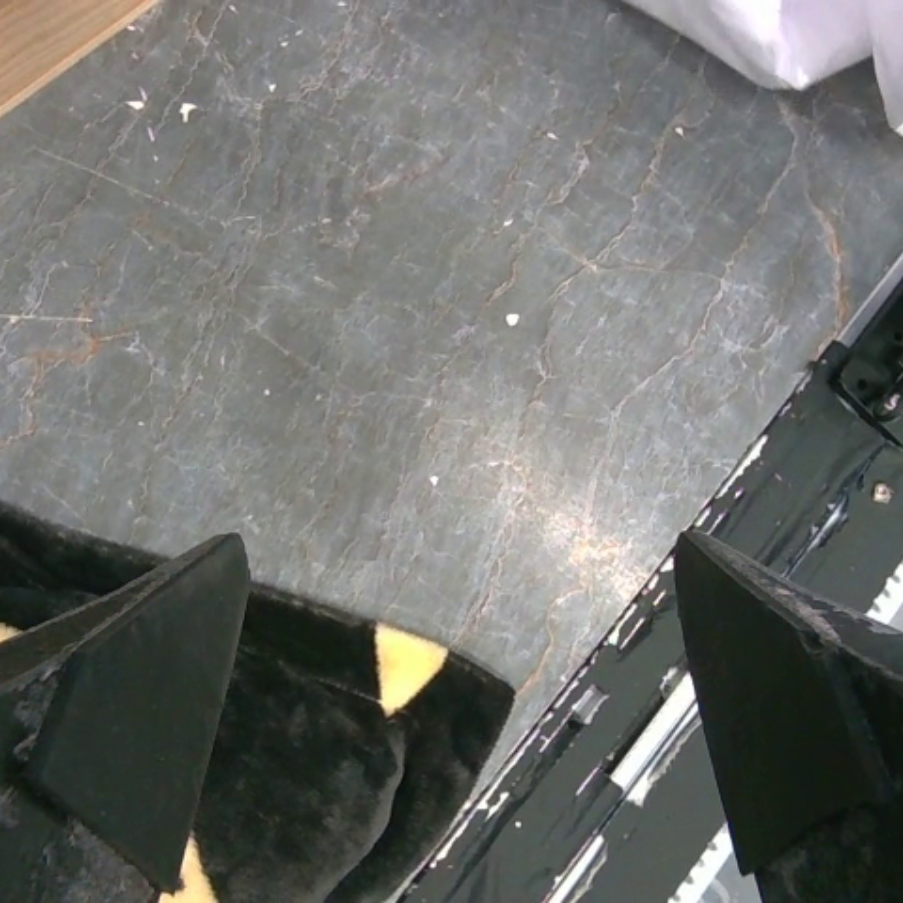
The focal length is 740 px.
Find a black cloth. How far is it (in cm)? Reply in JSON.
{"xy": [288, 753], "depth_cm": 30.1}
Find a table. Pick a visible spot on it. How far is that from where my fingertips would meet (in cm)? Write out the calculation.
Where the fingertips would meet: at (457, 545), depth: about 14.9 cm
Table: at (420, 339), depth: about 39.0 cm
Forward = object depth - fingertip depth = 39.0 - 14.9 = 24.1 cm
Right of the fingertips: about -2.3 cm
Down from the fingertips: about -7.8 cm
Straight-line distance = sqrt(forward^2 + right^2 + down^2) = sqrt(24.1^2 + (-2.3)^2 + (-7.8)^2) = 25.4 cm
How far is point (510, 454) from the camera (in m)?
0.393
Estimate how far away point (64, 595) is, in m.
0.308
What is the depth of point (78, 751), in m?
0.083
